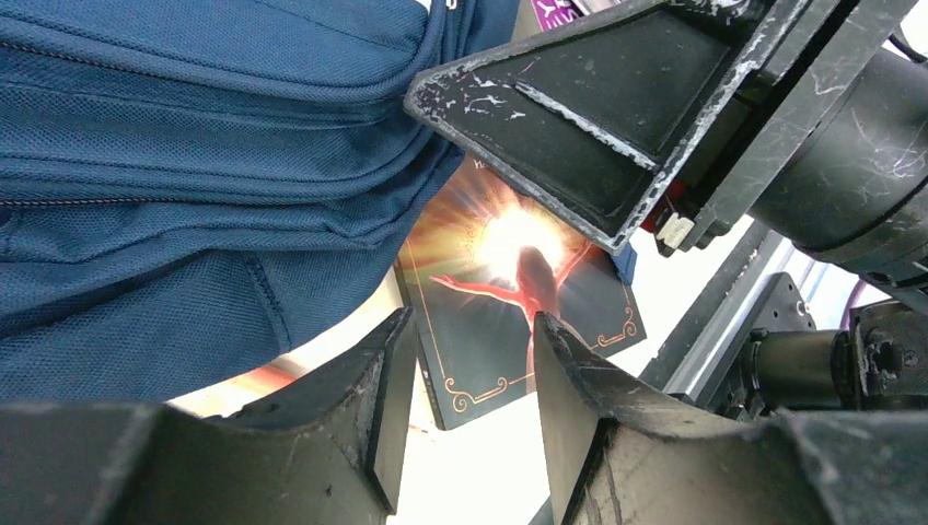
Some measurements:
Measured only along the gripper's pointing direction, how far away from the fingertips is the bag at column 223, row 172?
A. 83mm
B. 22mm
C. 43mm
B.
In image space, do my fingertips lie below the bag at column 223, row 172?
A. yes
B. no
A.
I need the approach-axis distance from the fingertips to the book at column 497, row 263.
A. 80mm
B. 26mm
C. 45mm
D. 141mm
A.
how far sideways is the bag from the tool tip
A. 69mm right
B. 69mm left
B.
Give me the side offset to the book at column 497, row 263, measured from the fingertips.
13mm right
